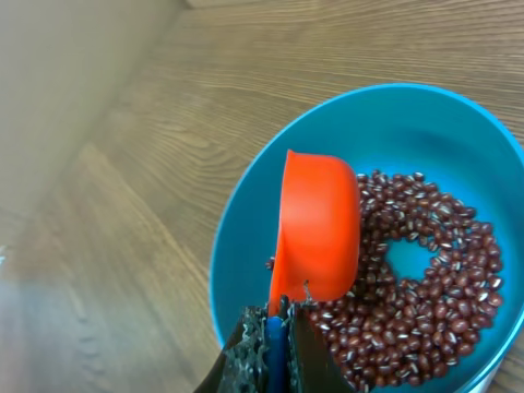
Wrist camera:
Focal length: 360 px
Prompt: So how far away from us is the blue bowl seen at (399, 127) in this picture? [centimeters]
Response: 21 cm.

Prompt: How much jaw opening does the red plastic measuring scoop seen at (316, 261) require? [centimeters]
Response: 3 cm.

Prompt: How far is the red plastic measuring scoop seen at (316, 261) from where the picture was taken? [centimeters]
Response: 13 cm.

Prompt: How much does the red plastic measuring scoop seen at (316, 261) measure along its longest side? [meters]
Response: 0.05 m.

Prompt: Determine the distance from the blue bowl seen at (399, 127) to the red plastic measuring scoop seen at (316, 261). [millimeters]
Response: 118 mm.

